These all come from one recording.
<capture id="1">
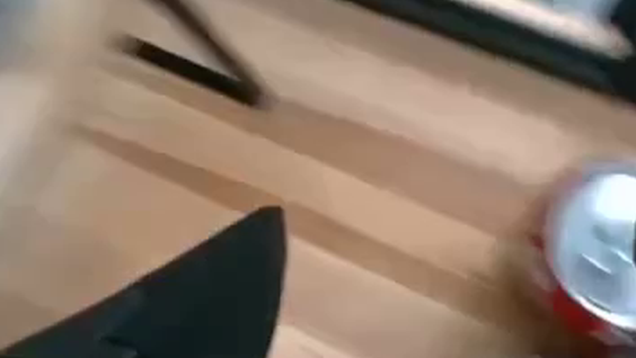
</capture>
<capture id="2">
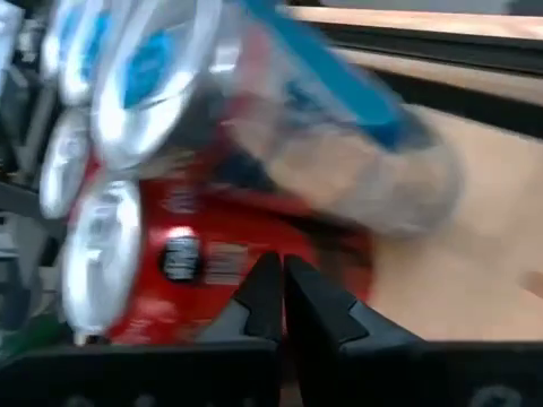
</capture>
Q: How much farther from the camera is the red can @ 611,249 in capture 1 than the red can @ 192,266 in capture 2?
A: 64 mm
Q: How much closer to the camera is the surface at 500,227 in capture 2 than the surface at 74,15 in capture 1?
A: 244 mm
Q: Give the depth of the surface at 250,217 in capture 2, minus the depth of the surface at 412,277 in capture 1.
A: -183 mm
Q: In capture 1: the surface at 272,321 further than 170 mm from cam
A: nope
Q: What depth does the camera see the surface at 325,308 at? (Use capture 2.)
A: 72 mm
